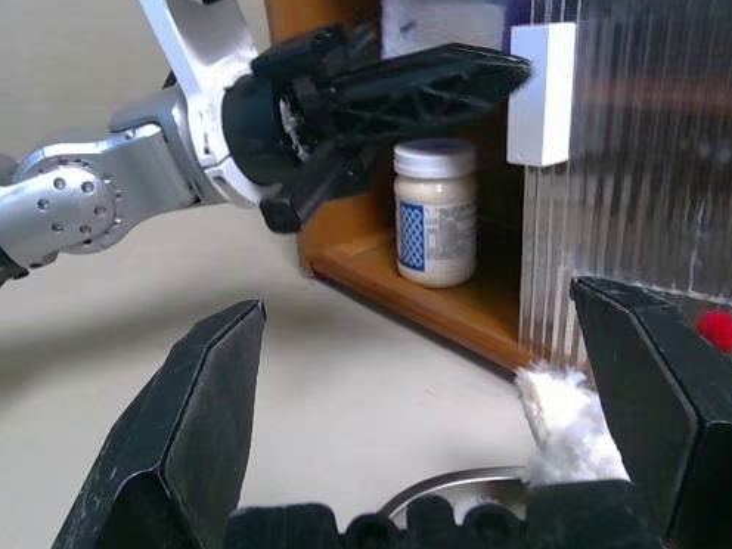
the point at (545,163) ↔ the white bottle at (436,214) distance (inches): 5
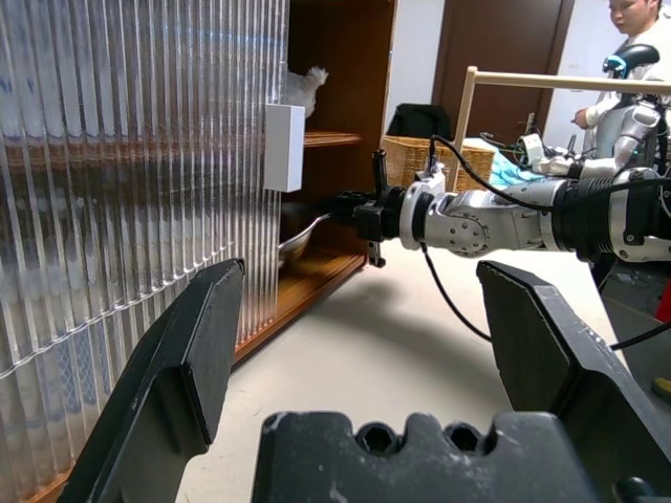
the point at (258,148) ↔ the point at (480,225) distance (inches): 8
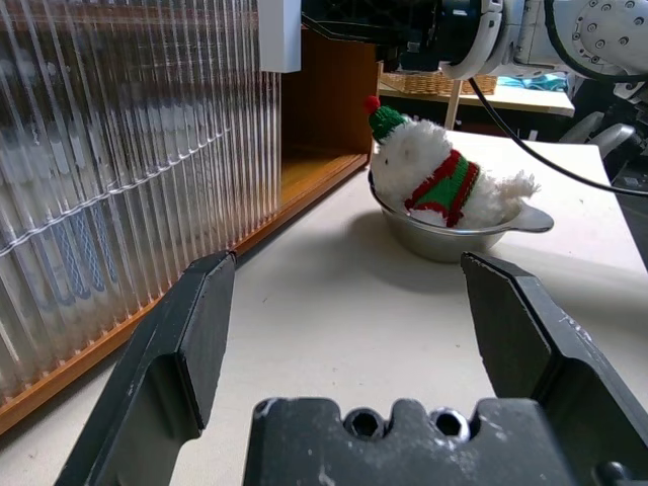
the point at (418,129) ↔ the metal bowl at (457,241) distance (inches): 4
